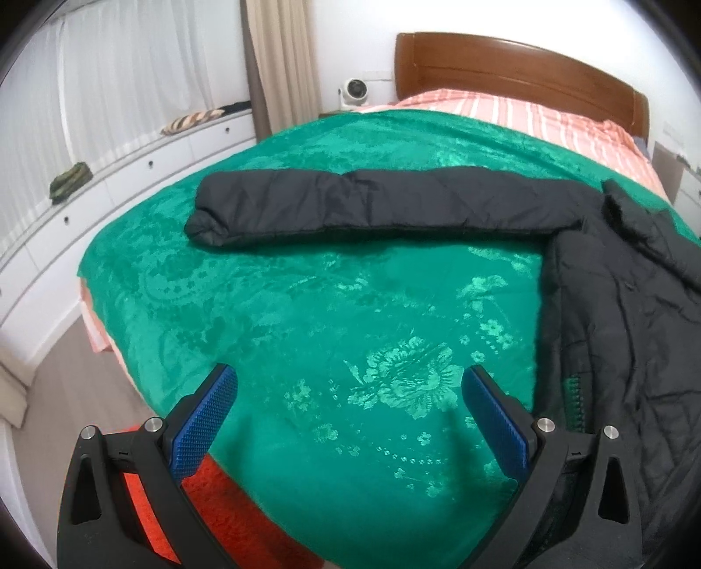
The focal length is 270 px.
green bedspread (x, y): column 307, row 315
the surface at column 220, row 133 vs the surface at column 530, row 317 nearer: the surface at column 530, row 317
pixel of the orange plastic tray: not in this picture
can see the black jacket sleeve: yep
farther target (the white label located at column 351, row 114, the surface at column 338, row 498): not found
